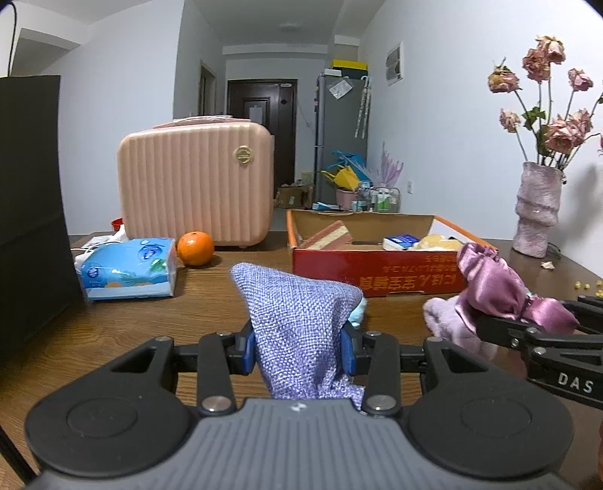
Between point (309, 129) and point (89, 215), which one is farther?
point (309, 129)

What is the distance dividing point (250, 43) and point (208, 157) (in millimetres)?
4428

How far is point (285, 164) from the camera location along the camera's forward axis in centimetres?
458.5

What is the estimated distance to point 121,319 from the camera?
291 mm

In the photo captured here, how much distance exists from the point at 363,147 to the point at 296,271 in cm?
286.3

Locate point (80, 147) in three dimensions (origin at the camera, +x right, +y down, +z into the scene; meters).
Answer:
(-2.365, -1.131, 2.198)

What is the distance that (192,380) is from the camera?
0.219 meters

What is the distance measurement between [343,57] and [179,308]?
3.833 metres

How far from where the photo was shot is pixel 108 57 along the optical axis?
1.880 meters

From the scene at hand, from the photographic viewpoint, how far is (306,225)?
55.6 cm

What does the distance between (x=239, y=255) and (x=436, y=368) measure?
452 millimetres

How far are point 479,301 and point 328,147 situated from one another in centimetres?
293.6

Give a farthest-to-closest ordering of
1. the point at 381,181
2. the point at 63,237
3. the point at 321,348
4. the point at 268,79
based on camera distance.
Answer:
the point at 268,79 > the point at 381,181 > the point at 63,237 > the point at 321,348

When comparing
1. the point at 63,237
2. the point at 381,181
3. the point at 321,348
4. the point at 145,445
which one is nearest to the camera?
the point at 145,445

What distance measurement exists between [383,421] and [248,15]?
3908 millimetres

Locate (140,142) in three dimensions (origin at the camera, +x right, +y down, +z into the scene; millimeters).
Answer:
(-289, -199, 424)

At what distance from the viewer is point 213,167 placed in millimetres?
456

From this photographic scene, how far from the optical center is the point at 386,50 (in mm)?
1998

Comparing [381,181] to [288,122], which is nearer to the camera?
[381,181]

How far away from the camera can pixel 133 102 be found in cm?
212.0

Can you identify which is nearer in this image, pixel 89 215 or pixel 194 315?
pixel 194 315

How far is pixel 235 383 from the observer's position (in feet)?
0.734

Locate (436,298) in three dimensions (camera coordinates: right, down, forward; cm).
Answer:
(15.3, 5.2, 28.9)
